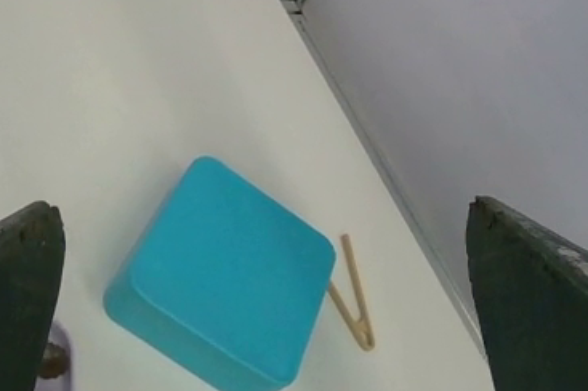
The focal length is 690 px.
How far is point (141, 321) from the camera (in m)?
0.616
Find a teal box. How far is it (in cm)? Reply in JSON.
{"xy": [217, 290], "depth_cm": 63.6}
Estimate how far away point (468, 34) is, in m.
0.943
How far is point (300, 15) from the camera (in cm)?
112.1
